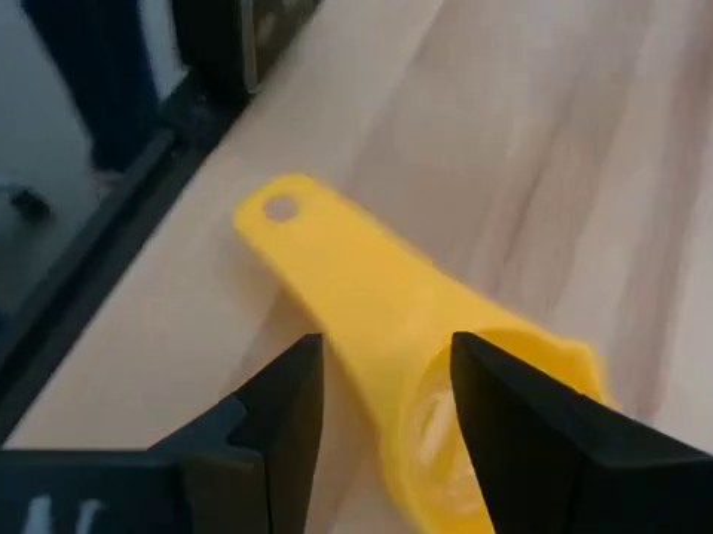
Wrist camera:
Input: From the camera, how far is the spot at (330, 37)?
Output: 19.0cm
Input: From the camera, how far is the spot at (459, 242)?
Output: 17.4cm
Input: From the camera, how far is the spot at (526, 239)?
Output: 18.1cm
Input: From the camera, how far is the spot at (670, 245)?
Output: 19.9cm
